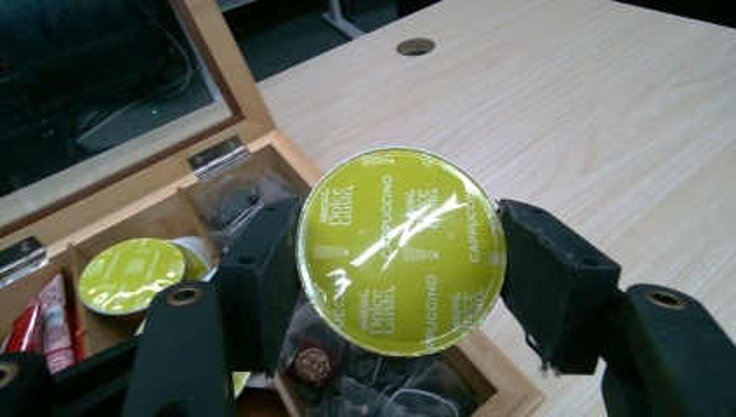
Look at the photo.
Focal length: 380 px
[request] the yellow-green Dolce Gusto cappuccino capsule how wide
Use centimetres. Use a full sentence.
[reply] A grasp on the yellow-green Dolce Gusto cappuccino capsule requires a jaw opening of about 4.9 centimeters.
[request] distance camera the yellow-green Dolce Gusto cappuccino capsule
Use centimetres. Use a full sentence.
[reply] The z-distance from the camera to the yellow-green Dolce Gusto cappuccino capsule is 8.6 centimeters.
